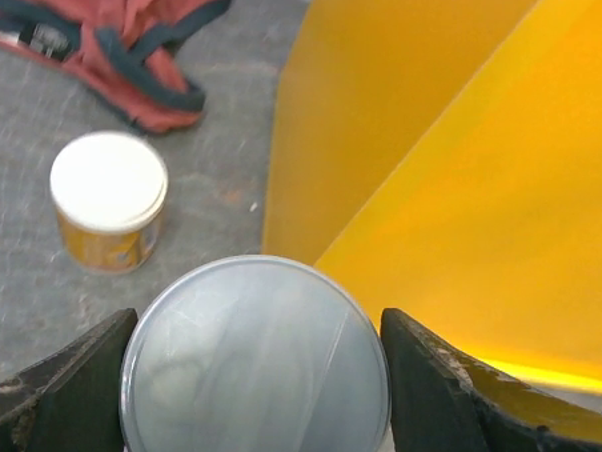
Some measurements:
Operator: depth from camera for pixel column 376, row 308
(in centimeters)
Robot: 30.5
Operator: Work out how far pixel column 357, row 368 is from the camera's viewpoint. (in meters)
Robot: 0.128
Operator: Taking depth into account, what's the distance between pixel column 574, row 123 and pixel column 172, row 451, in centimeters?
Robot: 15.3
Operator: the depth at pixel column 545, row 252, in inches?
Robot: 9.8
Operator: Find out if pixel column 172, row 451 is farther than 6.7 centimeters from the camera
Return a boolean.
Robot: True
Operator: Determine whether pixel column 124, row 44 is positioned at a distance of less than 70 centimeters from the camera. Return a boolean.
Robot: True
